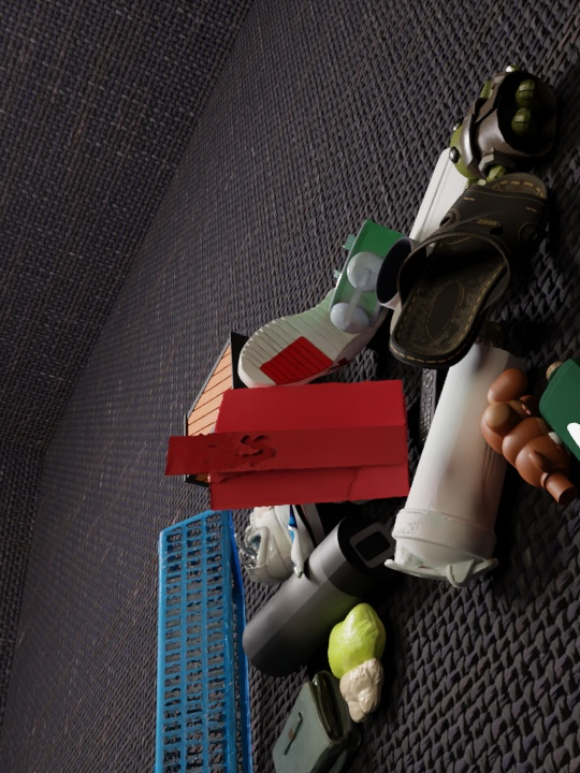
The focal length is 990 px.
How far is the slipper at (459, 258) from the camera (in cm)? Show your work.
Edge pixels: (531, 174), (398, 360)
True size parallel to the image plane ≈ 22.0 cm
Apparent size = √((531 − 398)² + (360 − 174)²) = 229 px
Depth = focal length × true size ÷ apparent size = 990 × 22.0 ÷ 229 = 95.1 cm
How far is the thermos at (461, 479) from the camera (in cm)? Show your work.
Edge pixels: (494, 347), (436, 579)
True size parallel to the image plane ≈ 22.3 cm
Apparent size = √((494 − 436)² + (579 − 347)²) = 239 px
Depth = focal length × true size ÷ apparent size = 990 × 22.3 ÷ 239 = 92.4 cm
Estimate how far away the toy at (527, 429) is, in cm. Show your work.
Edge pixels: (498, 376), (568, 504)
True size parallel to the image plane ≈ 12.5 cm
Apparent size = √((568 − 498)² + (504 − 376)²) = 146 px
Depth = focal length × true size ÷ apparent size = 990 × 12.5 ÷ 146 = 84.8 cm
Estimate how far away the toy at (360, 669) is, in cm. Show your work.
Edge pixels: (362, 602), (353, 722)
True size parallel to the image plane ≈ 12.5 cm
Apparent size = √((362 − 353)² + (722 − 602)²) = 120 px
Depth = focal length × true size ÷ apparent size = 990 × 12.5 ÷ 120 = 103.1 cm
